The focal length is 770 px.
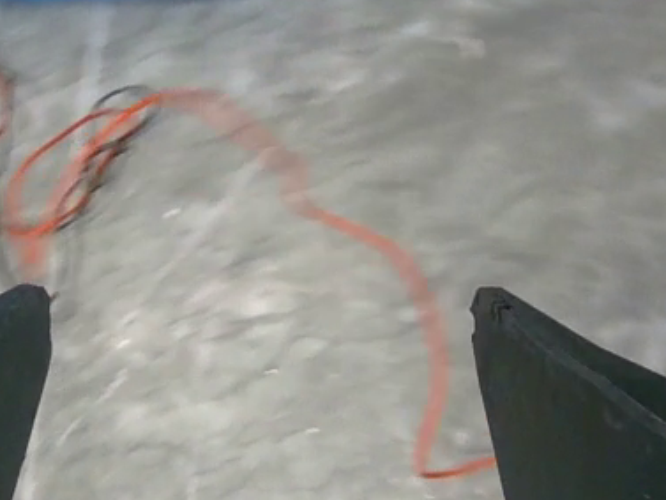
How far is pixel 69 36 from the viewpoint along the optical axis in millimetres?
316

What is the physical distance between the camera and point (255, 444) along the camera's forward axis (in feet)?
0.96

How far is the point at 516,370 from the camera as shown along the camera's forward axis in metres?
0.12

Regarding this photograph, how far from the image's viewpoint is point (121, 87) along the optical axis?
0.31 meters

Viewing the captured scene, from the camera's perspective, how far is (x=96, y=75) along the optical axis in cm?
31.2

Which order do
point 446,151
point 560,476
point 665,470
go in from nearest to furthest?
point 665,470, point 560,476, point 446,151

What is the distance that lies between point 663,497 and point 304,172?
0.725 ft

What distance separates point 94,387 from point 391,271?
13.2 centimetres

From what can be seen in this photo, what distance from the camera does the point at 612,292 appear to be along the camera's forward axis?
257mm

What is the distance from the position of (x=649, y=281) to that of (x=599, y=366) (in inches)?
6.51

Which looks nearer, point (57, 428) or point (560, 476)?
point (560, 476)

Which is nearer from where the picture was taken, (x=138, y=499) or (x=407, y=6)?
(x=407, y=6)

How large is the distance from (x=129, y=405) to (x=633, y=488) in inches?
9.99

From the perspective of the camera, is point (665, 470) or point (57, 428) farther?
point (57, 428)

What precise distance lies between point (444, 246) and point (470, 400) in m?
0.05

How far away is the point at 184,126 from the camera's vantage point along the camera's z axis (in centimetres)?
30.1

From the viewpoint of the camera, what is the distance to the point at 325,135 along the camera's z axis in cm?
28.4

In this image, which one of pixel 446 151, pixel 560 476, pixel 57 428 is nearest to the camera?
pixel 560 476

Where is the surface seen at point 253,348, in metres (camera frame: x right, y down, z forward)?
(-0.031, 0.037, 0.292)

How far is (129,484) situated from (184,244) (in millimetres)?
98

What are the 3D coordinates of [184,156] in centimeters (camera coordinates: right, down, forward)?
(-5.9, -3.7, 30.0)

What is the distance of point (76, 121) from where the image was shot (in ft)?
1.03

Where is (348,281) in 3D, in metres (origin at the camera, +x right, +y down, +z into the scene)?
(0.005, 0.011, 0.282)
